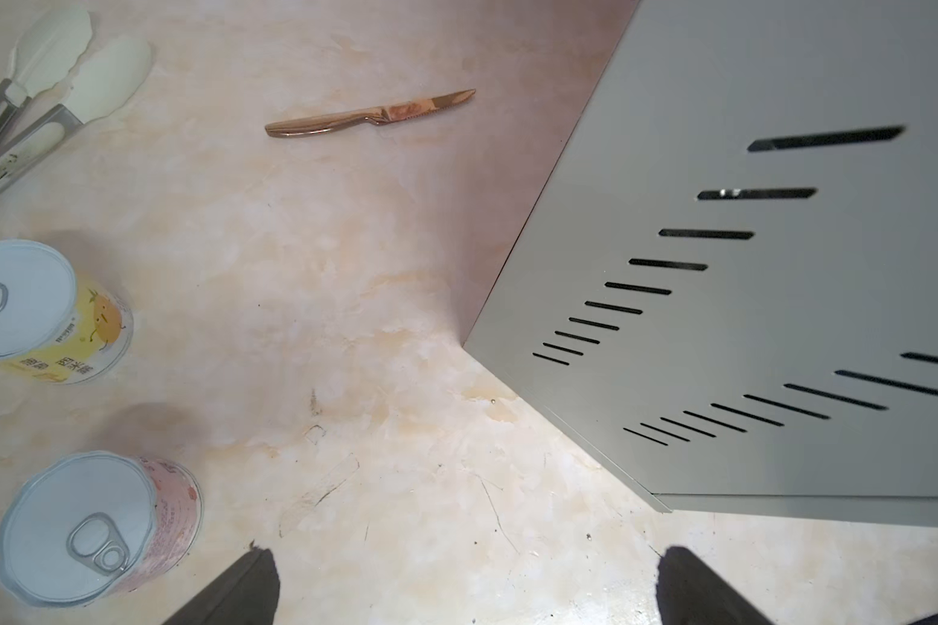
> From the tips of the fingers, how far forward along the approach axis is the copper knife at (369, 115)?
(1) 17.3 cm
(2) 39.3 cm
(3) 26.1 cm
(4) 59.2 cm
2
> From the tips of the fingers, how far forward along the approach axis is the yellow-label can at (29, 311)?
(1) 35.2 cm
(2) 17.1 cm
2
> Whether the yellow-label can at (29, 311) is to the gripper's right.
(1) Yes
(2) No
2
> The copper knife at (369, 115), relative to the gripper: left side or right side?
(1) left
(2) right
1
